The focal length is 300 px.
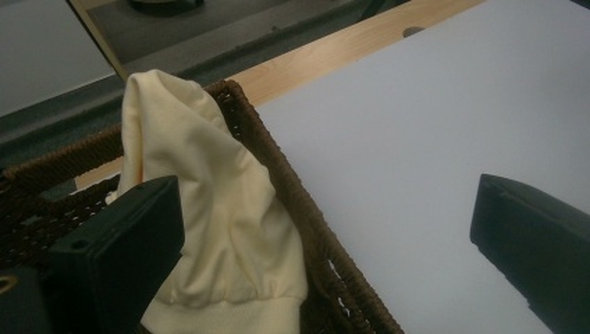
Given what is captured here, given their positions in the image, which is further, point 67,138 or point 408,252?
point 67,138

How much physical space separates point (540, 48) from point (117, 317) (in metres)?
0.595

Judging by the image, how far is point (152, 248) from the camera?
0.244ft

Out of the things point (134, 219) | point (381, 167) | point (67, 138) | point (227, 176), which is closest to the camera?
point (134, 219)

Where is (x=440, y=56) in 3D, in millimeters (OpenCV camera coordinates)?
(214, -164, 443)

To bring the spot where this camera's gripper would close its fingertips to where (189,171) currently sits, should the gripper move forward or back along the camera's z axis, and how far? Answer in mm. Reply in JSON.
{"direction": "forward", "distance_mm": 48}

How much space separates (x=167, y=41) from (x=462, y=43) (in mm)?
1431

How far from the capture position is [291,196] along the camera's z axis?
20.7cm

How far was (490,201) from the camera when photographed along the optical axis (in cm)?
8.1

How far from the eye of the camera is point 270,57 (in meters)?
1.431

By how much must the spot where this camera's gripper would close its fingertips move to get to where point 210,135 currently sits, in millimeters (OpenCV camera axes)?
(-58, -25, 59)

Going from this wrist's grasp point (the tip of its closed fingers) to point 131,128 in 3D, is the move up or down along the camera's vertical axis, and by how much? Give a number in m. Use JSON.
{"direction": "up", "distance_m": 0.028}

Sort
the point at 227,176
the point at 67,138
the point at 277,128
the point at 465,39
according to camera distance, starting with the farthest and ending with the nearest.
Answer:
the point at 67,138 → the point at 465,39 → the point at 277,128 → the point at 227,176

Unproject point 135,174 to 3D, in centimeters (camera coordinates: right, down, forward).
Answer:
(-8.9, 0.4, 16.7)

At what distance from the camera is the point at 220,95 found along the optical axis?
0.819 ft

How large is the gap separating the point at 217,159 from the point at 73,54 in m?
1.303

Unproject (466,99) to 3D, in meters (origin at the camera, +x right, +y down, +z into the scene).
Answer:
(0.225, -0.089, 0.395)

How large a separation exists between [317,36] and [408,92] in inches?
49.06

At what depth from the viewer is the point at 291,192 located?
20.4 centimetres

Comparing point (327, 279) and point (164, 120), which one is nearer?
point (164, 120)

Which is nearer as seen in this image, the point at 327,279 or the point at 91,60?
the point at 327,279

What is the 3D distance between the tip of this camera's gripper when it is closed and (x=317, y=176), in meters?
0.224

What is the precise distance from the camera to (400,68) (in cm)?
43.0

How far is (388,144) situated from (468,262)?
149mm

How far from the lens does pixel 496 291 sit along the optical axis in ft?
0.874

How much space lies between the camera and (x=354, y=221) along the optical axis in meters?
0.306

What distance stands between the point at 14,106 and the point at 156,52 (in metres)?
0.598
